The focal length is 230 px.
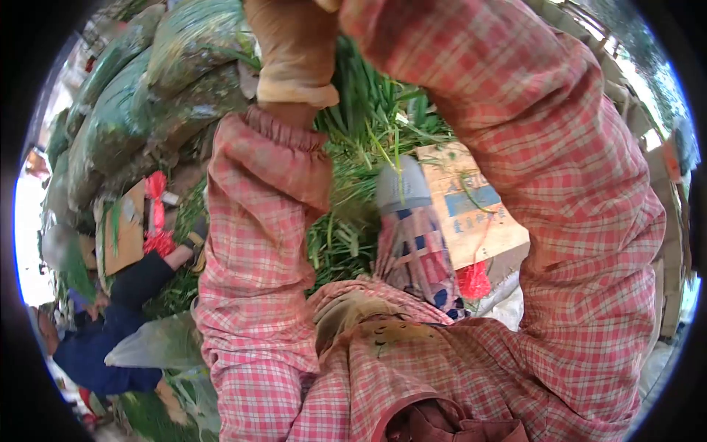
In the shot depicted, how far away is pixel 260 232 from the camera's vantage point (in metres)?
0.142

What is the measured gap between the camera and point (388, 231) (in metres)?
0.428

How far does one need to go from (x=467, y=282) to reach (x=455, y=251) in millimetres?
143

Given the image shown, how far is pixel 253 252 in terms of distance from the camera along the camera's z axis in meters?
0.144

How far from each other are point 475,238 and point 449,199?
4.77 inches

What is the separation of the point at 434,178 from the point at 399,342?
42.4 cm

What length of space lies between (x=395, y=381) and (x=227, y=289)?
149mm

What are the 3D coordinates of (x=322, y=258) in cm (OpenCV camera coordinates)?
(-10.1, 9.6, 57.9)

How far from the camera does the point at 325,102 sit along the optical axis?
0.114 metres

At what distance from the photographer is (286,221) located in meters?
0.143

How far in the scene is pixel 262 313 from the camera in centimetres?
14.7

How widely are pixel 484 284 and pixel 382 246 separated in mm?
361

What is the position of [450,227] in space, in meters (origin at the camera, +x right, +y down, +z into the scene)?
(0.217, 0.013, 0.523)

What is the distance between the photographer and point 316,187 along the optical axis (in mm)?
140

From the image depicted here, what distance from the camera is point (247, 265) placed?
14.4 centimetres

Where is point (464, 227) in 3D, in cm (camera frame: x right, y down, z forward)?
(25.6, 1.4, 52.3)

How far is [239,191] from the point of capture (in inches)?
4.59
